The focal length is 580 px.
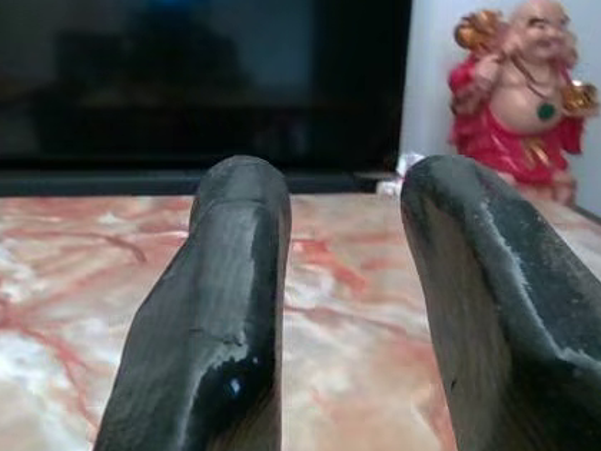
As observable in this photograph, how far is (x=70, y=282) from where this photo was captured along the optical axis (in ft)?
1.80

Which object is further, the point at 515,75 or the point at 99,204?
the point at 515,75

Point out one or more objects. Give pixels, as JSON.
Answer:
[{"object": "large dark television", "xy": [148, 7]}]

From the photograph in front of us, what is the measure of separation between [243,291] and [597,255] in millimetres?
725

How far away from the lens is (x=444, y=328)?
89 millimetres

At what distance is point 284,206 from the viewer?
0.294 feet

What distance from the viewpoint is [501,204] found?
0.08 metres

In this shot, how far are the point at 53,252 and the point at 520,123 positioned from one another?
3.327 feet

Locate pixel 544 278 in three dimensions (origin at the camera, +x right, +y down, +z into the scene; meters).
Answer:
(0.027, 0.006, 0.065)

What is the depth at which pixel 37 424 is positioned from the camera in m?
0.36

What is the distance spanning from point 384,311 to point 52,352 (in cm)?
28.4

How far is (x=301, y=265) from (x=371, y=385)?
8.38 inches

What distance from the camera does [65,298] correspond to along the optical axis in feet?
1.70

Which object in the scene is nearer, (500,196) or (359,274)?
(500,196)

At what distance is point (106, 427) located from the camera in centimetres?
6.4

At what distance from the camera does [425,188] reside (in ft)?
0.29

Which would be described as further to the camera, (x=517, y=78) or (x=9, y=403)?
(x=517, y=78)

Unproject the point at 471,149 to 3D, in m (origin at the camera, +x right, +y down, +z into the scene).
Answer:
(0.388, -0.173, 1.311)
